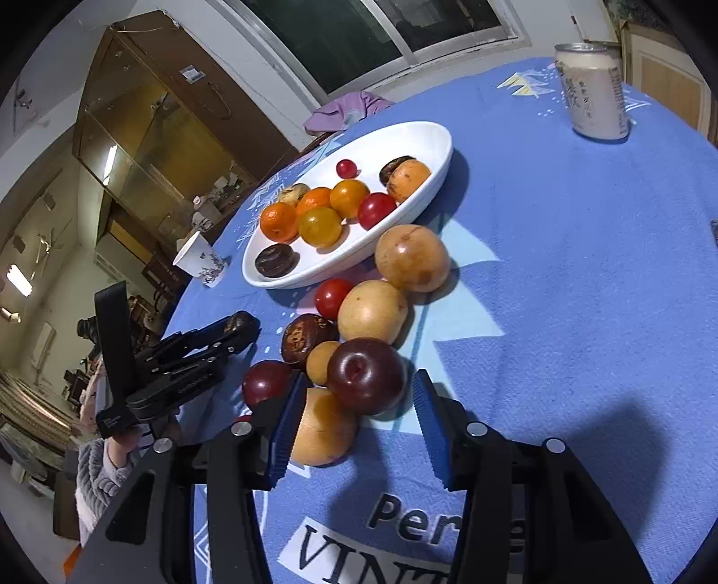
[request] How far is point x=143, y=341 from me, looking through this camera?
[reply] 108.6 in
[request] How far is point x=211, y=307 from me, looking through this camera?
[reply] 14.9 in
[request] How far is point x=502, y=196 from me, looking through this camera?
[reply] 7.0 in
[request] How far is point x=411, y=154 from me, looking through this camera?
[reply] 10.6 in
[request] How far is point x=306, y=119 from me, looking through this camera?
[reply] 48.1 in
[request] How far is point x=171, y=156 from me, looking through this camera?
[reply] 43.3 in
